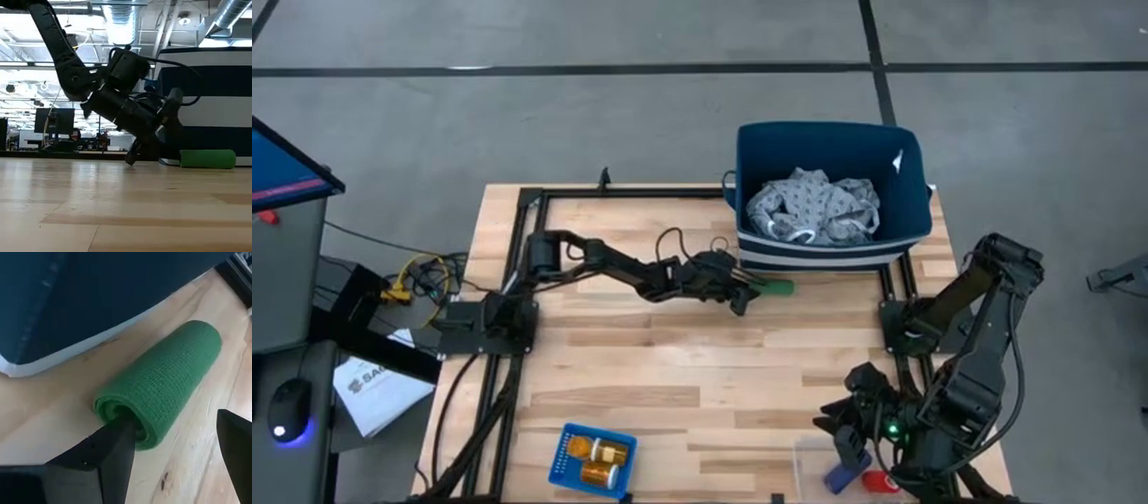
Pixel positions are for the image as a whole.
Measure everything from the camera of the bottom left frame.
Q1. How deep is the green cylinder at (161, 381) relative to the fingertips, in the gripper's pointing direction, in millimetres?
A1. For the fingertips to be even with the green cylinder at (161, 381), the arm must advance 9 millimetres.

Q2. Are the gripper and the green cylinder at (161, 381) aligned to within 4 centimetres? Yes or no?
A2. Yes.

